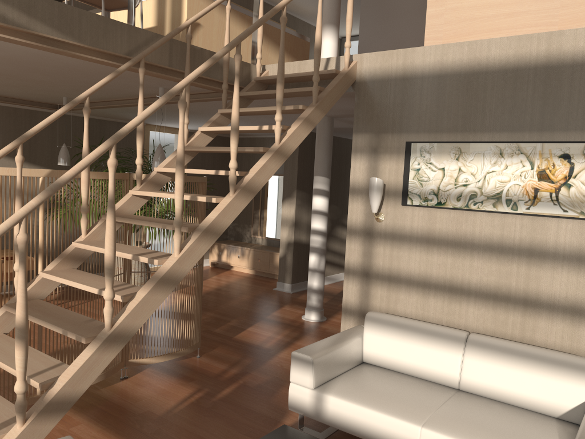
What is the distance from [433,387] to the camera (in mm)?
3209

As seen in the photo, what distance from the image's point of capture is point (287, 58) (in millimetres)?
6699

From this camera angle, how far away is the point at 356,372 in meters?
3.39

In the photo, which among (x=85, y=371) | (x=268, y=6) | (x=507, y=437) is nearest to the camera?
(x=85, y=371)

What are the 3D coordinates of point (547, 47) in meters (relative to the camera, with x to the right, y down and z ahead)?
(1.65, -1.12, 3.29)

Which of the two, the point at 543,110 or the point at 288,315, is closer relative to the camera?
the point at 543,110

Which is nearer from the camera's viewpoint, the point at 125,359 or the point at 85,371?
the point at 85,371

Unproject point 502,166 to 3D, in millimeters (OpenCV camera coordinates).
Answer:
(1434, -365, 3461)

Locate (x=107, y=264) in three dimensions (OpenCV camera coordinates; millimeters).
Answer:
(-896, 220, 2455)

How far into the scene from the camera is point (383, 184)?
3.91 meters

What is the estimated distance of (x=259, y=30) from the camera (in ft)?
14.9

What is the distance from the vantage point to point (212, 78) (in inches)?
169

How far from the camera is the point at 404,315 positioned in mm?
3941

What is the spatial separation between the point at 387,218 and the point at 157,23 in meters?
3.48

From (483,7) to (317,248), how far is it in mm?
3137

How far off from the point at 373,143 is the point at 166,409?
2529 mm

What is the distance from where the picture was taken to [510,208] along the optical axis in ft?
11.3

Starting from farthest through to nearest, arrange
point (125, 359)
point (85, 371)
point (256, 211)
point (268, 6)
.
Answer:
point (268, 6) > point (256, 211) > point (125, 359) > point (85, 371)

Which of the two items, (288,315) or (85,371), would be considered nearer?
(85,371)

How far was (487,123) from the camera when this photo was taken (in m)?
3.53

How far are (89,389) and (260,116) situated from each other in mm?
3673

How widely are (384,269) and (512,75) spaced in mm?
1680

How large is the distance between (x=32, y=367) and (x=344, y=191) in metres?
6.39
